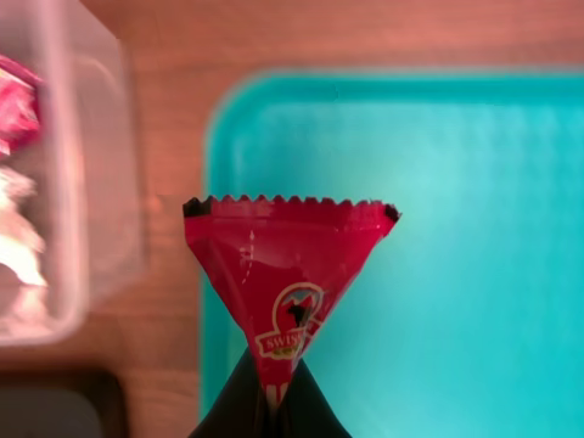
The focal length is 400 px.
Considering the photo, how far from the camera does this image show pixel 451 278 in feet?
0.831

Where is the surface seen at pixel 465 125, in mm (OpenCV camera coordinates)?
(106, -57, 248)

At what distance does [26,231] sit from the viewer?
0.258 meters

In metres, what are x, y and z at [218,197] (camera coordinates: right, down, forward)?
(-0.047, -0.013, 0.250)

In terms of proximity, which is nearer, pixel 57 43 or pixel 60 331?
pixel 57 43

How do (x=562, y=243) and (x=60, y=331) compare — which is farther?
(x=60, y=331)

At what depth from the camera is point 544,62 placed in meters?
0.245

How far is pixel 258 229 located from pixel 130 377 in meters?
0.257

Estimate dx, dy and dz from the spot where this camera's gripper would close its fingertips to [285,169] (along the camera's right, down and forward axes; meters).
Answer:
(0.001, -0.066, 0.163)

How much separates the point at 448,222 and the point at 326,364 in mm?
121

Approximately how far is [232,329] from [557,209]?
0.713ft

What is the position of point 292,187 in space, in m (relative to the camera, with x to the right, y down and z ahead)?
(0.000, -0.020, 0.258)

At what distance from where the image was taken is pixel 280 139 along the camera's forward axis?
0.842ft

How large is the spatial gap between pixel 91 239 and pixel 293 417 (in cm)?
25.5

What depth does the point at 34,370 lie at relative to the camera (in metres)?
0.281

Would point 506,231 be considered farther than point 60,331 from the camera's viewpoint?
No

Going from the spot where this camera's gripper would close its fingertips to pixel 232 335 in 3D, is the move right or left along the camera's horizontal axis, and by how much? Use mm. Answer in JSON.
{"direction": "left", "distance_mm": 35}

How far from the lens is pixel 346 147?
25.4cm

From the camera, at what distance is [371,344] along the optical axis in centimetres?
25.9

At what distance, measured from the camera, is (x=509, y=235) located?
0.818 feet

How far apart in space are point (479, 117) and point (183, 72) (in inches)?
7.57

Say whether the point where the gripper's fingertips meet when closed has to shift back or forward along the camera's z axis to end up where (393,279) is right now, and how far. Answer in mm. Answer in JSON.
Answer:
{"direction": "forward", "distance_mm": 161}

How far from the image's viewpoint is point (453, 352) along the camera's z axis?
0.255m

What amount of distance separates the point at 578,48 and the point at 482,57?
0.055 meters

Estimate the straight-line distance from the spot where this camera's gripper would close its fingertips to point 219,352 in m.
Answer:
0.184
